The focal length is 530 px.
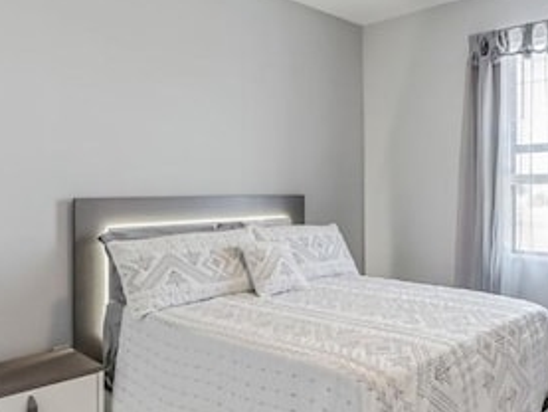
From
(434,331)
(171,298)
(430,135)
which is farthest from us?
(430,135)

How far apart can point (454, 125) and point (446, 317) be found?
1918mm

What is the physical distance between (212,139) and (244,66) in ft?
1.86

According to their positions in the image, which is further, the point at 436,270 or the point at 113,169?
the point at 436,270

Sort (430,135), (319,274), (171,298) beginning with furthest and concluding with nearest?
(430,135), (319,274), (171,298)

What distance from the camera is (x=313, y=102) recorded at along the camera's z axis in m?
4.04

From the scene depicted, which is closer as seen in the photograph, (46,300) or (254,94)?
(46,300)

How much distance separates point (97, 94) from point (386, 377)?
2213 millimetres

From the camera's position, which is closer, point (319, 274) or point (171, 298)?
point (171, 298)

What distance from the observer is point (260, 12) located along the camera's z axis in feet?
12.2

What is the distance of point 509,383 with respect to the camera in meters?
1.99

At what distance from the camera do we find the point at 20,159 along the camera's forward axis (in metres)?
2.80

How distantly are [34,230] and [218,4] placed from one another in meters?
1.75

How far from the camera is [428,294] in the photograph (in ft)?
8.76

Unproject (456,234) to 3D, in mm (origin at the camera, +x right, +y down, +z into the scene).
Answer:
(1323, 203, 3635)

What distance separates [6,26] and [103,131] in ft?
2.11

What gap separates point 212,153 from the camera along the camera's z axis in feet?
11.5

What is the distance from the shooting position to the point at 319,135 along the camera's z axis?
409 centimetres

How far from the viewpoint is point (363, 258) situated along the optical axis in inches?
174

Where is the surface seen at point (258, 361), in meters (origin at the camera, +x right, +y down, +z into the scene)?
(-0.04, 0.55, 1.94)

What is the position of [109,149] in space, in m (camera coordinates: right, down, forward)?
(-0.85, -0.32, 3.07)

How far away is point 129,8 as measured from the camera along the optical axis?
10.3 ft

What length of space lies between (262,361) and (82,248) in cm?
142
